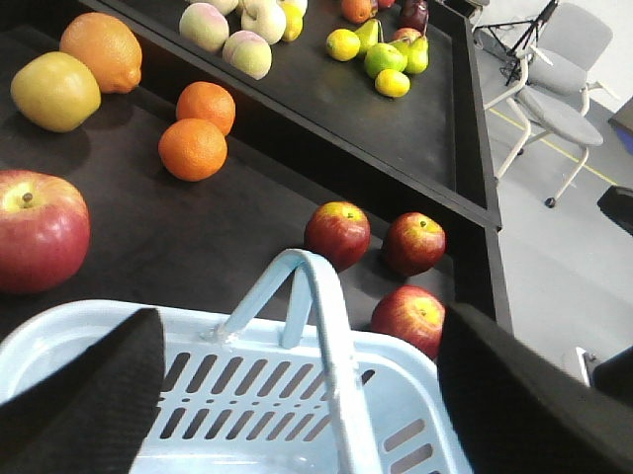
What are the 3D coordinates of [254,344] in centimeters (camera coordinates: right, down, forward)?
(-3.3, 7.9, 30.6)

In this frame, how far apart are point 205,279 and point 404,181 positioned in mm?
319

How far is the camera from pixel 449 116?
1.147 metres

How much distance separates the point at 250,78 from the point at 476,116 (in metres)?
0.541

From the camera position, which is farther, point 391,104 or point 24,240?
point 391,104

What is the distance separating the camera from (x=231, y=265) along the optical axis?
0.545 metres

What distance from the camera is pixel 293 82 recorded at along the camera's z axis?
0.910 metres

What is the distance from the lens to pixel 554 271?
8.359 feet

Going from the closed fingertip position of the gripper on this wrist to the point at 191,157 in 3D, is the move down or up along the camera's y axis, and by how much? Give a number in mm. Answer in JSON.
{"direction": "up", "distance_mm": 99}

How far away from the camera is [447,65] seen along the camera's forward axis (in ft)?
4.674

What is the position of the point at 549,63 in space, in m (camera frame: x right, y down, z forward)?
(1.350, -0.866, 2.752)

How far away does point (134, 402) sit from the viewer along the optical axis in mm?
97

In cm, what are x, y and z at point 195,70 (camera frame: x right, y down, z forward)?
(-14.7, -19.4, 64.3)

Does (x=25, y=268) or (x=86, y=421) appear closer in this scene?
(x=86, y=421)

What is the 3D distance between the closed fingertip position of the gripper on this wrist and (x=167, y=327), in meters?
0.185

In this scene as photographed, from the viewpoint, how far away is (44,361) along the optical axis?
24.5cm

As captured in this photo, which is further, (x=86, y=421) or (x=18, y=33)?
(x=18, y=33)

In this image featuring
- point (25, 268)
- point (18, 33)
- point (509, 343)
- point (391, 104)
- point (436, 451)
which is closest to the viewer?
point (509, 343)

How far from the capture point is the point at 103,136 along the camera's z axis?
600mm

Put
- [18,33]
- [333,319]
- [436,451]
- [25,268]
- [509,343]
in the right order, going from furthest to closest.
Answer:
[18,33] → [25,268] → [436,451] → [333,319] → [509,343]

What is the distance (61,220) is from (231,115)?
0.301 m

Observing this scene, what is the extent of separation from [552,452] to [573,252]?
307.3 centimetres

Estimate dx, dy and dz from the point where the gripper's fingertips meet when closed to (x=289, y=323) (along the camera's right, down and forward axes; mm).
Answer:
(-11, 32, 166)

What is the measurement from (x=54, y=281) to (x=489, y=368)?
0.372 meters

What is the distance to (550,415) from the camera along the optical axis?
0.241ft

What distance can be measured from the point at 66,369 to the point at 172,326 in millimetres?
206

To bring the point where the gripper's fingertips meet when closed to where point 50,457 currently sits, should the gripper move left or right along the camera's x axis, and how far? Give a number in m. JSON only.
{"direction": "left", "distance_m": 0.034}
